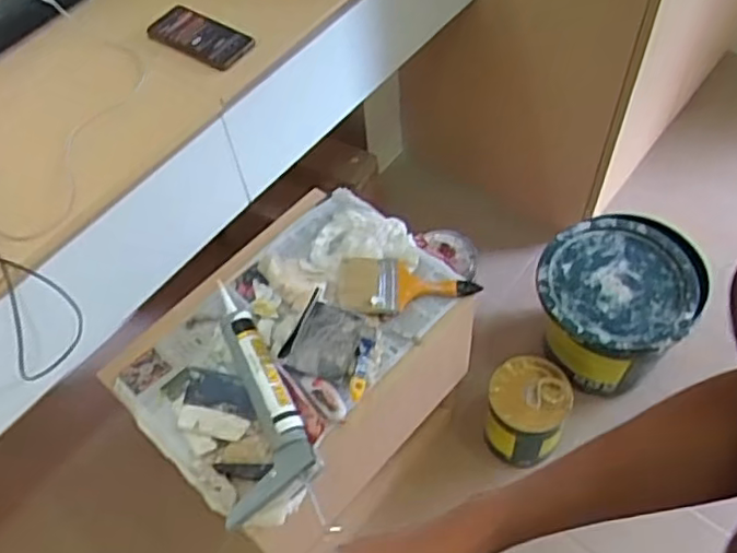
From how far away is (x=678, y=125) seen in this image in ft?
5.791

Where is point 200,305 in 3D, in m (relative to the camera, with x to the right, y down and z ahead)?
(-0.270, 0.047, 1.120)

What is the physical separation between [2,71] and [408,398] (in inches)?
37.10

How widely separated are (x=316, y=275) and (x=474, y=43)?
2.061 ft

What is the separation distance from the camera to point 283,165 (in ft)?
3.800

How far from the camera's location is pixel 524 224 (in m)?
1.896

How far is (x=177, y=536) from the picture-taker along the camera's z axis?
1.518 meters

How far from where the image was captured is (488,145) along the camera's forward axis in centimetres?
168.4

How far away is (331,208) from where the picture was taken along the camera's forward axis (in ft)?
3.902

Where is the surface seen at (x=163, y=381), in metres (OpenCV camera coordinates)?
(-0.310, 0.160, 1.055)

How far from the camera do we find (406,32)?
120.7 centimetres

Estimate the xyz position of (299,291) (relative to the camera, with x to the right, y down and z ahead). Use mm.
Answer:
(-109, 23, 1097)

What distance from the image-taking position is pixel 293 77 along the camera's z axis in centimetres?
103.9

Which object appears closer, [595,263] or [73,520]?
[595,263]

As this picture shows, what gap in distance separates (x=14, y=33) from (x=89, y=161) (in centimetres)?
30.3

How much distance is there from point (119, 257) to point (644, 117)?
1.275 meters

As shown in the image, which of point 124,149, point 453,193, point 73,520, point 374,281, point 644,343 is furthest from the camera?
point 453,193

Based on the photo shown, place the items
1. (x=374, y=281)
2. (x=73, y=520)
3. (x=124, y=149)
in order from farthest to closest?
(x=73, y=520), (x=374, y=281), (x=124, y=149)

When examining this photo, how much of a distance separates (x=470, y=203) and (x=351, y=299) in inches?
30.91

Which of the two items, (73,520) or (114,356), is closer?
(114,356)

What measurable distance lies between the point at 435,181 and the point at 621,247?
0.477 m

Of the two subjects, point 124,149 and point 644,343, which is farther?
point 644,343

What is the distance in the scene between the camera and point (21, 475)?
55.77 inches
